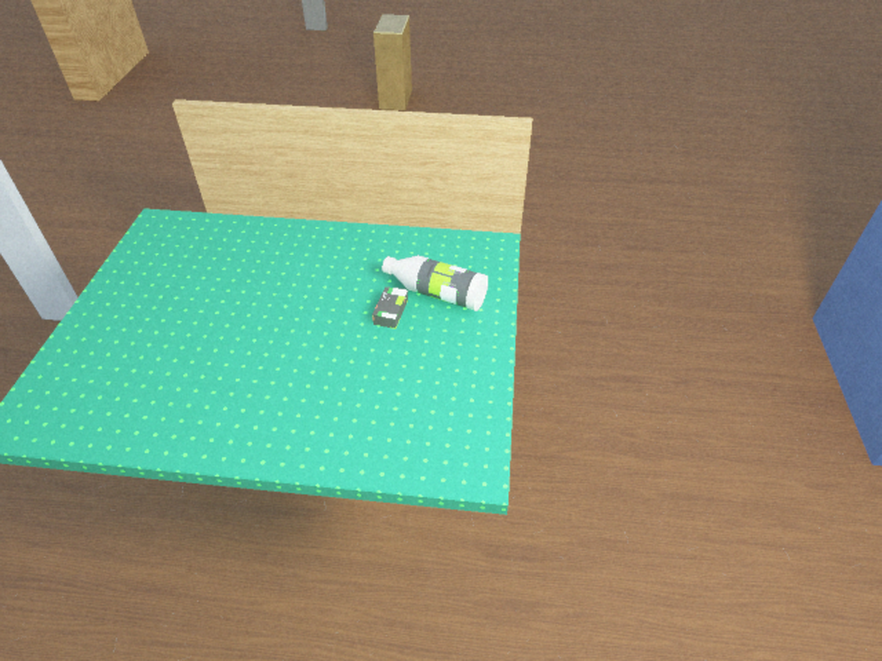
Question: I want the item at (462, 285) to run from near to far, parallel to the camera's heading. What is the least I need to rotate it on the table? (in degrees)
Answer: 65

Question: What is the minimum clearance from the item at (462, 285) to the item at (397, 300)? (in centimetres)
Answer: 0.9

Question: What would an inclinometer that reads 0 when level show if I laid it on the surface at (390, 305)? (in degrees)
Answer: 1

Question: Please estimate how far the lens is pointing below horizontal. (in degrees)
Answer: 46

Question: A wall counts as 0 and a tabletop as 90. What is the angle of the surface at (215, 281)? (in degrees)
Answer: 90

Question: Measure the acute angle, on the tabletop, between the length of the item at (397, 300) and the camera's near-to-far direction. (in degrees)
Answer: 14

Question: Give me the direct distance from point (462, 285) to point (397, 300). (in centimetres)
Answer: 11.6

